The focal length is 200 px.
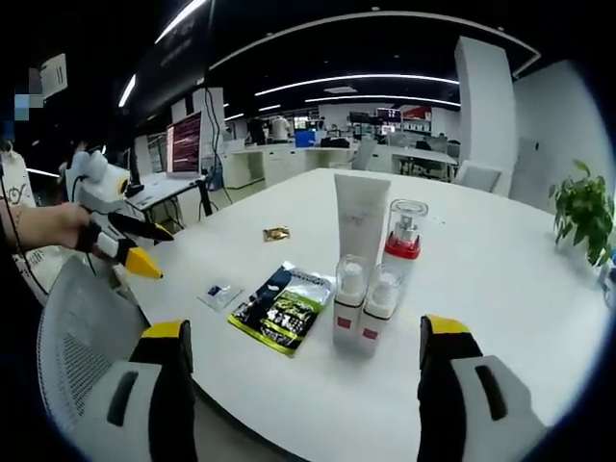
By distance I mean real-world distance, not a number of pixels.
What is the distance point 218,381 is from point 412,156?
2565mm

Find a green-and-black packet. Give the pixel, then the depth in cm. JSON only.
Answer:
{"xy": [284, 309], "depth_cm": 28.4}

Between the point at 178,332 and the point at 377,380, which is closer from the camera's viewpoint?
the point at 178,332

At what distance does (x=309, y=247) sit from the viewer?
0.440 meters

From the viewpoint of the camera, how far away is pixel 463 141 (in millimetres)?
2048

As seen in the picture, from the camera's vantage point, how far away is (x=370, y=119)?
4.787 meters

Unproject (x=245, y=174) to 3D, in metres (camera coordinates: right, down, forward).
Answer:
(-1.170, -1.128, 3.806)

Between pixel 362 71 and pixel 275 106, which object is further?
pixel 275 106

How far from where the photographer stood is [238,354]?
0.218 metres

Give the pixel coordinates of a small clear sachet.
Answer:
(219, 295)

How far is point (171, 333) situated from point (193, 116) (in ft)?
2.471

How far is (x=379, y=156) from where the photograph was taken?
2.151 meters

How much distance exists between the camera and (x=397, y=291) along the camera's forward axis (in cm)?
15.8

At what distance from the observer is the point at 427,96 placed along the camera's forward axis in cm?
414.9

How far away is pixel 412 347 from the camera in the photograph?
0.666 feet

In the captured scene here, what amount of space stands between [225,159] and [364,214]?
150.79 inches

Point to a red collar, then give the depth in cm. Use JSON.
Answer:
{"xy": [404, 241], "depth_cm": 18.3}

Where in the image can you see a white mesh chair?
[87, 356]

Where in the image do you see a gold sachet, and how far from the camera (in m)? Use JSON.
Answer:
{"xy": [276, 233], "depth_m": 0.506}

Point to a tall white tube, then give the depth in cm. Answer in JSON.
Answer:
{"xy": [361, 217], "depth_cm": 21.0}

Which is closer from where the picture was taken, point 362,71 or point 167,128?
point 167,128

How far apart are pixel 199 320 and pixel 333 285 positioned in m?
0.227

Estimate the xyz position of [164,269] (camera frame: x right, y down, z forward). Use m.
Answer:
(-0.329, 0.089, 0.387)
